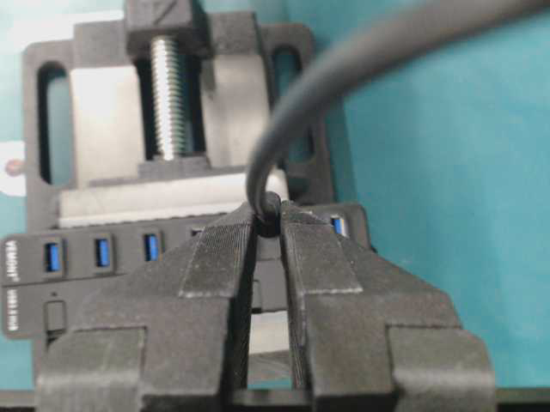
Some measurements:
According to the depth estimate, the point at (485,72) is 0.331 metres from the camera.
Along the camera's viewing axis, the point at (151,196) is 0.247 metres out.
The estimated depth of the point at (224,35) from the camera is 0.295 metres.
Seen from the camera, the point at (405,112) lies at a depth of 0.324 metres.
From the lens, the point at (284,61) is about 0.325 metres away.
